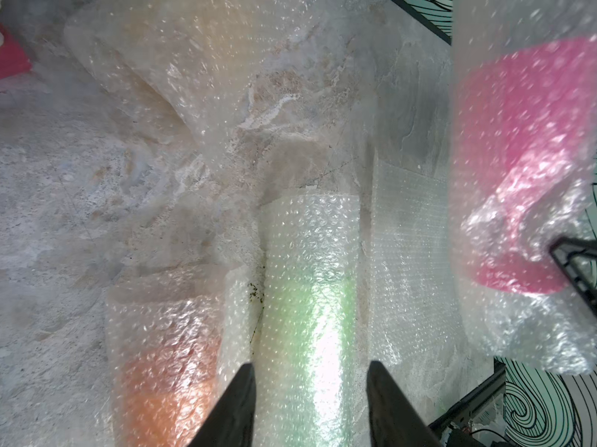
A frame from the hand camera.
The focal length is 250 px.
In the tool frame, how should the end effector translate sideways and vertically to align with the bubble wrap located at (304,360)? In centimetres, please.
0.6 centimetres to the left, 12.9 centimetres down

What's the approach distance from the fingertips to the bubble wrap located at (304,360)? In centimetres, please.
9.9 centimetres

